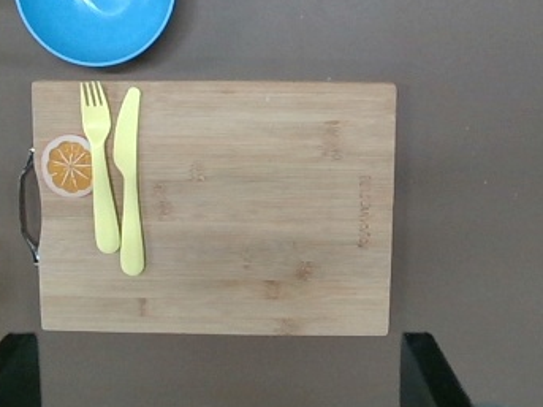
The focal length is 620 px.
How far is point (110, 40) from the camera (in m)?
0.540
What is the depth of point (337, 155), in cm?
55.2
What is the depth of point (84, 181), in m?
0.558
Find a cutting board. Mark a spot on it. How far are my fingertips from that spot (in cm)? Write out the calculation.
Where the fingertips would meet: at (221, 346), depth ≈ 16.4 cm
Cutting board: at (257, 203), depth ≈ 56.0 cm
Ahead = object depth - fingertip depth = 56.0 - 16.4 = 39.6 cm
Right of the fingertips ≈ 0.8 cm
Down from the fingertips ≈ 1.9 cm
Straight-line distance = √(ahead² + right² + down²) = √(39.6² + 0.8² + 1.9²) = 39.7 cm
